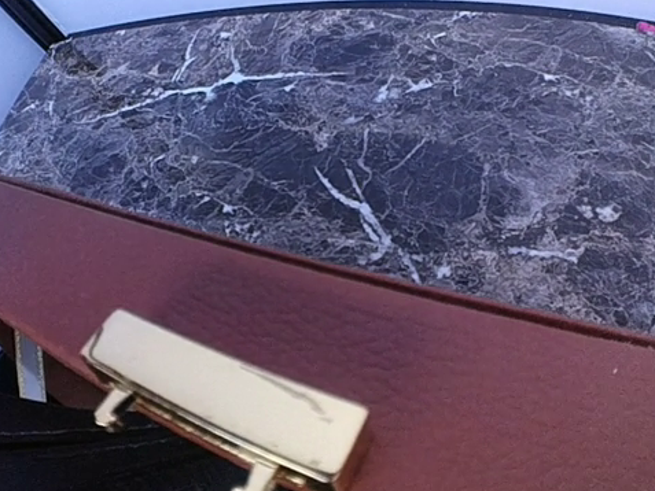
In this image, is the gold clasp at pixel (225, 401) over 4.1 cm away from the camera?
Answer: Yep
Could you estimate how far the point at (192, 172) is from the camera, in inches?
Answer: 13.9 in
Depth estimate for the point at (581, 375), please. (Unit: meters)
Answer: 0.069 m
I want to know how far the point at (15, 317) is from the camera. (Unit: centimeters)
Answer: 8.5 cm
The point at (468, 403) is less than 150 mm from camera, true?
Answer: Yep
